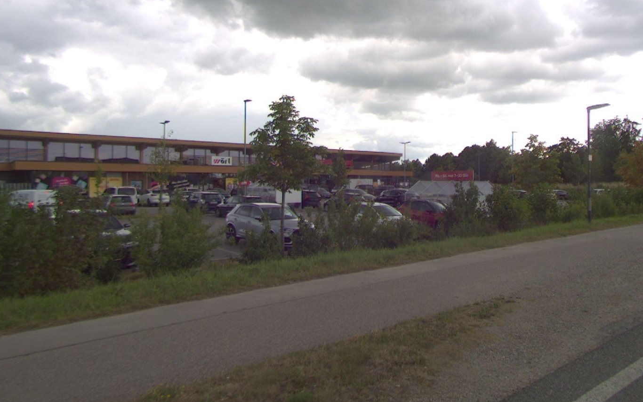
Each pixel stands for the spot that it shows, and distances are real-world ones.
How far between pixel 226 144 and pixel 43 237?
222ft

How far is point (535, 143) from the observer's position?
22535mm

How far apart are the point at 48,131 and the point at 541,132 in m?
60.1

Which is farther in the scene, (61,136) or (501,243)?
(61,136)

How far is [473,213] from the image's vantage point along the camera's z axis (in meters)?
17.2

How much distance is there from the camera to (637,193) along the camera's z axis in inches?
1055

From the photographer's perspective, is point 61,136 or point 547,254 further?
point 61,136

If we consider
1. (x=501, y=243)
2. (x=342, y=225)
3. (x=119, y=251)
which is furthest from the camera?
(x=342, y=225)

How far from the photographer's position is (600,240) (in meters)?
11.4

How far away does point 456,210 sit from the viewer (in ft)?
57.5

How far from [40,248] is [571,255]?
10.2 m

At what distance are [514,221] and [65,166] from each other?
54991 mm

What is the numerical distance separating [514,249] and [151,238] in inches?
326

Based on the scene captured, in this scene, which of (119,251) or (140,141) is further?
(140,141)

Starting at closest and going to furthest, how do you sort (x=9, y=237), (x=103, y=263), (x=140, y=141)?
(x=9, y=237), (x=103, y=263), (x=140, y=141)

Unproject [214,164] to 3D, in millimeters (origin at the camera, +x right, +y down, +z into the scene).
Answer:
(-15115, -5121, 68313)

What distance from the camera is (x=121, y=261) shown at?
43.5 feet

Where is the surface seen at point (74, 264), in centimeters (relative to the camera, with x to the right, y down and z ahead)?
(-455, 112, 927)

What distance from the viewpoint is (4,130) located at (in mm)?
59424

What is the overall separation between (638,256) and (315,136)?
8661mm

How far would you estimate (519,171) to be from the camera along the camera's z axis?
2244cm

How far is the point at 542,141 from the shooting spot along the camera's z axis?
72.0 ft

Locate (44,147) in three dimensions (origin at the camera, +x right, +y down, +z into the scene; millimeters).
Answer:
(-35622, -6869, 63997)
